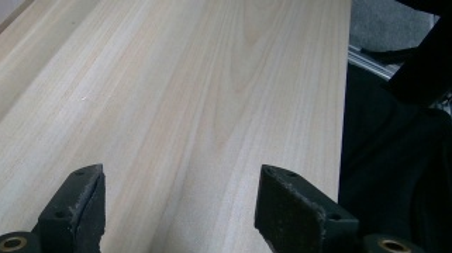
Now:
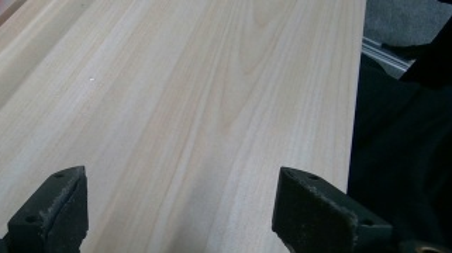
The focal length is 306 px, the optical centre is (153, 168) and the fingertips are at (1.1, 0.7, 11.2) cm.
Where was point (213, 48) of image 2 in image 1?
[205, 66]
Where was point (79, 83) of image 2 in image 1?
[72, 104]
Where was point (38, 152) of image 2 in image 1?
[32, 177]
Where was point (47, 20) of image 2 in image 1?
[38, 38]
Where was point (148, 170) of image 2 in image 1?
[148, 181]
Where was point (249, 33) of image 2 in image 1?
[240, 50]
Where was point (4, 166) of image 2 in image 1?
out of view
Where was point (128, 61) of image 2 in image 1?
[121, 80]
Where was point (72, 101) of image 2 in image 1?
[65, 123]
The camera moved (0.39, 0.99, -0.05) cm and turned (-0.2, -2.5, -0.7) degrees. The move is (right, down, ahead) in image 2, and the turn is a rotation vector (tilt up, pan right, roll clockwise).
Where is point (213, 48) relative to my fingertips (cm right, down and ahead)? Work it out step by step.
In image 1: (205, 66)
Lens distortion: small
Without the rotation = (205, 66) rotated by (0.2, 2.5, 0.7) degrees = (220, 65)
Shift in y = 65 − 48 = 17 px
Pixels from centre = 65 − 168 = -103 px
Depth = (focal length × move down − pixels from centre × move ahead) / shift = (306 × 0.99 − (-103) × (-0.05)) / 17 = (302.94 − 5.15) / 17 = 297.79 / 17 = 17.5 cm
Right of the camera = (x − centre x) × depth / focal length = (213 − 153) × 17.5 / 306 = 3.4 cm
Down from the camera = (y − centre y) × depth / focal length = (48 − 168) × 17.5 / 306 = -6.9 cm
From the fingertips = (right, down, depth) − fingertips = (3.4, -6.9, 17.5) − (1.1, 0.7, 11.2) = (2.3, -7.6, 6.3) cm
Would the fingertips close on that exact spot? no
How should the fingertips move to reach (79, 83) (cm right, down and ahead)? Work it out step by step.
In image 1: (72, 104)
Lens distortion: small
Without the rotation = (72, 104) rotated by (0.2, 2.5, 0.7) degrees = (87, 103)
Shift in y = 103 − 83 = 20 px
Pixels from centre = 103 − 168 = -65 px
Depth = (focal length × move down − pixels from centre × move ahead) / shift = (306 × 0.99 − (-65) × (-0.05)) / 20 = (302.94 − 3.25) / 20 = 299.69 / 20 = 15.0 cm
Right of the camera = (x − centre x) × depth / focal length = (79 − 153) × 15.0 / 306 = -3.6 cm
Down from the camera = (y − centre y) × depth / focal length = (83 − 168) × 15.0 / 306 = -4.2 cm
From the fingertips = (right, down, depth) − fingertips = (-3.6, -4.2, 15.0) − (1.1, 0.7, 11.2) = (-4.7, -4.9, 3.8) cm
Would the fingertips close on that exact spot? no
